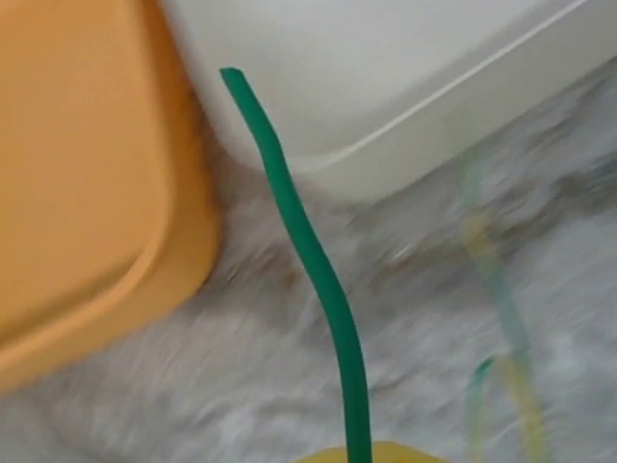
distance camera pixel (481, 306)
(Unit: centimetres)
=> Depth: 27.3 cm.
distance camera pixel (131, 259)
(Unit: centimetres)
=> Depth: 36.9 cm.
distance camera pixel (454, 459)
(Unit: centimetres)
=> Depth: 25.9 cm.
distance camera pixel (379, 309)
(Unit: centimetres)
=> Depth: 29.5 cm.
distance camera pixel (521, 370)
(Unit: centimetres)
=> Depth: 25.7 cm.
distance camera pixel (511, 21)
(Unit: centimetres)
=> Depth: 30.7 cm.
